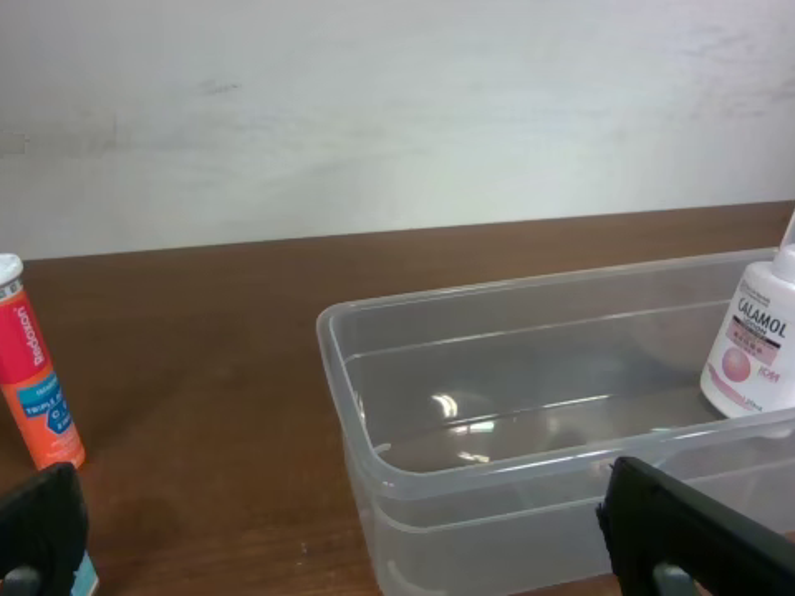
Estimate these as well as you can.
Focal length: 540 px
Q: From the camera's viewpoint, is the gripper to the left of the box @ <507, 381>?
1. Yes
2. No
A: 1. Yes
Q: Is the small bottle @ <790, 313> close enough for the gripper's fingertips, given they can travel 810 millimetres at most?
1. Yes
2. No
A: 1. Yes
Q: If we drive the gripper forward 390 millimetres, do the fingertips go past the point where they'd be even with the box @ <507, 381>?
1. No
2. Yes
A: 2. Yes
